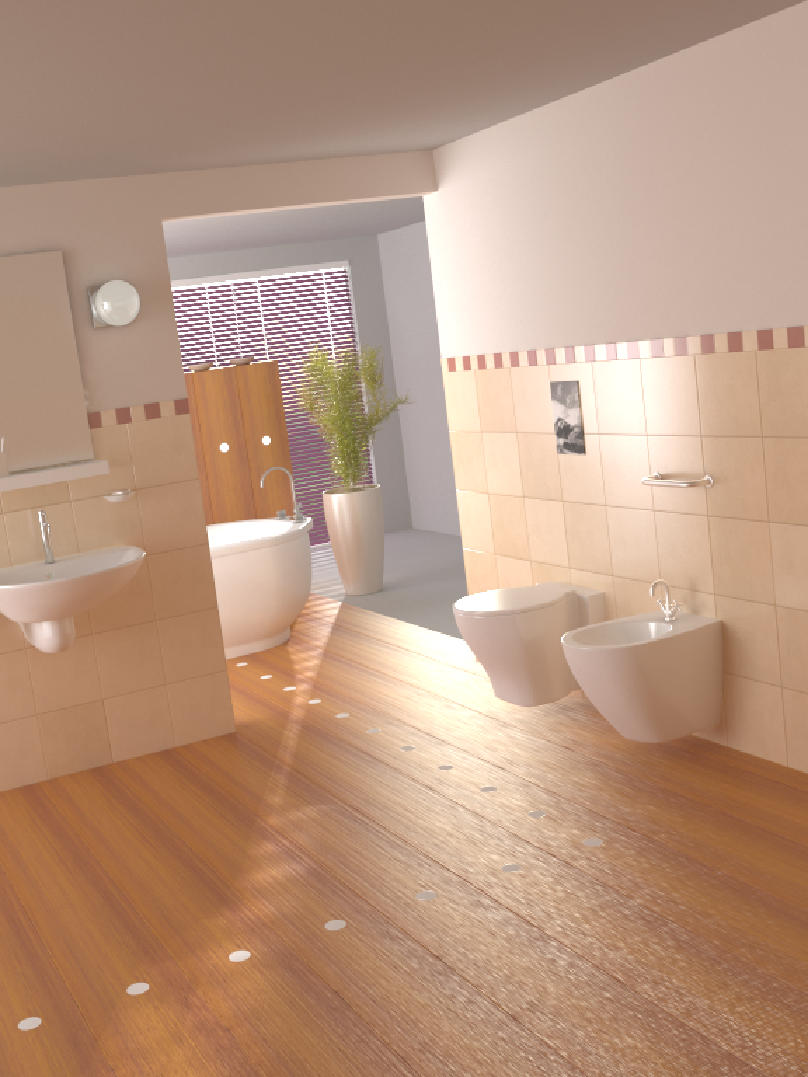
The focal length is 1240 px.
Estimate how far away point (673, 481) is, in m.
4.161
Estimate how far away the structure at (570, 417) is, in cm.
472.4
